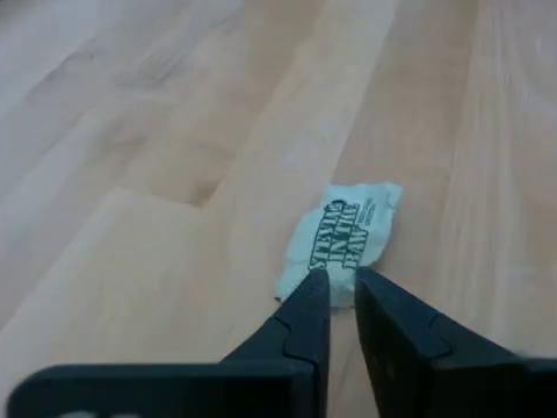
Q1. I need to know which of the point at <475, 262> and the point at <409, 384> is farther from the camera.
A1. The point at <475, 262>

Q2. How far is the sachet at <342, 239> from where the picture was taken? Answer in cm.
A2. About 13.5 centimeters

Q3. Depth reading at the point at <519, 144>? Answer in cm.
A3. About 16.3 centimeters

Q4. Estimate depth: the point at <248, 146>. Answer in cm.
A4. About 18.1 centimeters

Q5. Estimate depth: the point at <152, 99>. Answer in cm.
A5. About 21.2 centimeters

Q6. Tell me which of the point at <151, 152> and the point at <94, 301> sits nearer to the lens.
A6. The point at <94, 301>

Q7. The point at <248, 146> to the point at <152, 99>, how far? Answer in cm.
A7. About 7.1 centimeters

